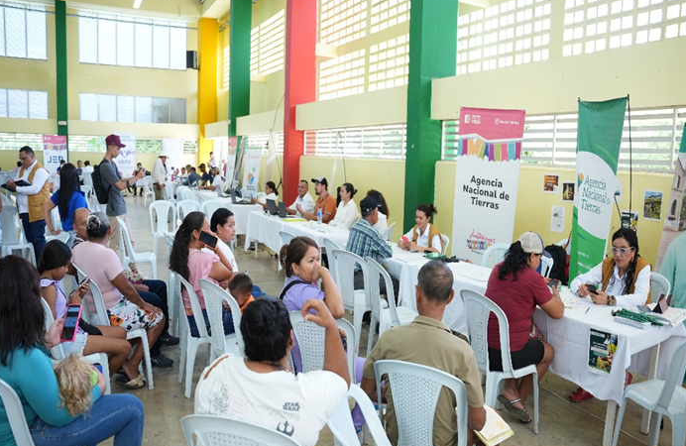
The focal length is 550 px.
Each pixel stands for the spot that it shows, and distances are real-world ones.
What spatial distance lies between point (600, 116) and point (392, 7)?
609cm

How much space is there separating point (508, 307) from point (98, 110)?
19.5m

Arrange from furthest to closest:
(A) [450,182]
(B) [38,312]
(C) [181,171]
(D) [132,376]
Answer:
(C) [181,171] > (A) [450,182] > (D) [132,376] > (B) [38,312]

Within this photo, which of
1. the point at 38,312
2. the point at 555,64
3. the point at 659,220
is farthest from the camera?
the point at 555,64

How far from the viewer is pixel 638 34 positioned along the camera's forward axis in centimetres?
539

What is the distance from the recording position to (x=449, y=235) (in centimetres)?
739

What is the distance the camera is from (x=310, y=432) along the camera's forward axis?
162cm

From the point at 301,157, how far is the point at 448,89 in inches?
210

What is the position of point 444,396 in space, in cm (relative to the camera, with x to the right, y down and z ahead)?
(38, 66, 206)

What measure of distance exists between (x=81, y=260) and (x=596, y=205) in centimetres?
373

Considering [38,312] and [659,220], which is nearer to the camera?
[38,312]

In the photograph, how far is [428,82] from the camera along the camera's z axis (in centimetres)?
730

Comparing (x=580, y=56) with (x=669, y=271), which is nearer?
(x=669, y=271)

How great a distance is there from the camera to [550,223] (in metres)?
5.68

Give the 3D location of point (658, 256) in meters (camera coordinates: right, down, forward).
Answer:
(2.37, 0.25, 4.06)

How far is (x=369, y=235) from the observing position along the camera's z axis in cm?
471

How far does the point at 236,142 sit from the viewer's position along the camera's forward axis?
14.4 m

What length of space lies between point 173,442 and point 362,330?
2264 millimetres

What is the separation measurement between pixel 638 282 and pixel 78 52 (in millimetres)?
20181

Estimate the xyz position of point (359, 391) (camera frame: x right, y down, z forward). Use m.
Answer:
(0.06, 0.61, 1.98)

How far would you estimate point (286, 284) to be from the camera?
3.00m

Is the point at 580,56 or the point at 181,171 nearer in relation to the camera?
the point at 580,56

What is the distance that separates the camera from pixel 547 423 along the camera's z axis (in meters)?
3.28
